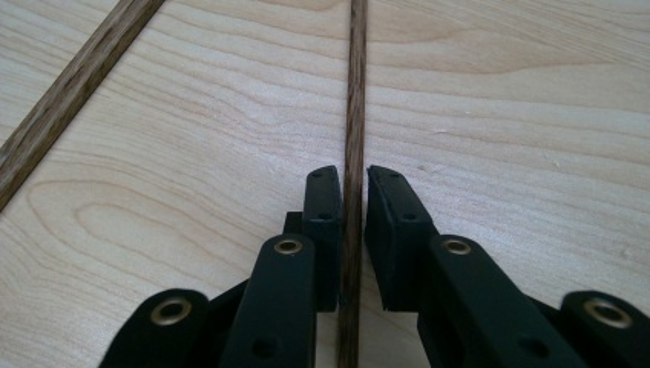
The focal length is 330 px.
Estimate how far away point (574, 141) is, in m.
0.12
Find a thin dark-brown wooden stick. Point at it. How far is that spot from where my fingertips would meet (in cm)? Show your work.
Where the fingertips would meet: pixel (350, 203), depth ≈ 11.2 cm
Thin dark-brown wooden stick: pixel (25, 147), depth ≈ 12.2 cm
Ahead = object depth - fingertip depth = 12.2 - 11.2 = 1.0 cm
Right of the fingertips ≈ -11.9 cm
Down from the fingertips ≈ -2.0 cm
Straight-line distance = √(ahead² + right² + down²) = √(1.0² + (-11.9)² + (-2.0)²) = 12.1 cm
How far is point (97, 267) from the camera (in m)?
0.11
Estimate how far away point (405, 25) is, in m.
0.14
